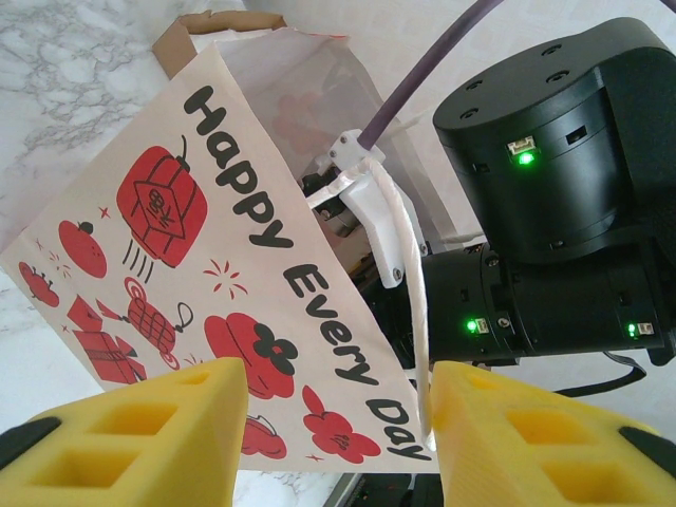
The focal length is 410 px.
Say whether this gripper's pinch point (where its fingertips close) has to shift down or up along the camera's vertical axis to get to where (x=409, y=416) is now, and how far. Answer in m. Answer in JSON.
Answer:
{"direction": "down", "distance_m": 0.041}

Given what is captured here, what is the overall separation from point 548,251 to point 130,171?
6.72 inches

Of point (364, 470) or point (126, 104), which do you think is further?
point (126, 104)

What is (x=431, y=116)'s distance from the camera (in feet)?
1.992

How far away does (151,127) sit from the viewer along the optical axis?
0.161 meters

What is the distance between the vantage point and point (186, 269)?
0.626ft

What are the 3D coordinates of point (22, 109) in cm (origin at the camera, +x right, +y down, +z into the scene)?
(-25.7, -11.7, 33.5)

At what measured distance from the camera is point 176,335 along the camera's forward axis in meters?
0.221

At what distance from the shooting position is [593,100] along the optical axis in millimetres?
118

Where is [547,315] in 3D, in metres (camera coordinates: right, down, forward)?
(0.085, 0.025, 0.165)

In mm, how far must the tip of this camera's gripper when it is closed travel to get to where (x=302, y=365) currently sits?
100

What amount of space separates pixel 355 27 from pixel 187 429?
26.29 inches

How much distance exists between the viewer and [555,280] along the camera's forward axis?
16.2 centimetres

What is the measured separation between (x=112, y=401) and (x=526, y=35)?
0.603 meters

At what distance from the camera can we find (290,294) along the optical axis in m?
0.171

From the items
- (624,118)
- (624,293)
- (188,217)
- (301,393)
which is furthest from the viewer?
(301,393)

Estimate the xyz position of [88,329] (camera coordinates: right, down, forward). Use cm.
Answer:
(-16.3, 5.1, 26.8)

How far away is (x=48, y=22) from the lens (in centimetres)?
37.4

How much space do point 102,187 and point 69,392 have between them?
19.5 cm

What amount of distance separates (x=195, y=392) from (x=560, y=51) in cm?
14.7

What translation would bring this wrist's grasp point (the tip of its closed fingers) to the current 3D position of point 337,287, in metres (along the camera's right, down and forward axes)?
(-0.001, -0.016, 0.065)

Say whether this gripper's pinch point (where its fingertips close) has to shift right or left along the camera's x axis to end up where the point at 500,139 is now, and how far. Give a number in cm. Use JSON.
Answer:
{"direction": "right", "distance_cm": 4.9}

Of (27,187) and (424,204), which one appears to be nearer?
(424,204)

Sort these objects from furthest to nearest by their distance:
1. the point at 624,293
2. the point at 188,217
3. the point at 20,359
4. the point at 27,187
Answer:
the point at 27,187 > the point at 20,359 > the point at 188,217 > the point at 624,293

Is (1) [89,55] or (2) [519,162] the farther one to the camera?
(1) [89,55]

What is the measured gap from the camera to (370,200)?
0.200m

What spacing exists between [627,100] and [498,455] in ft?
0.364
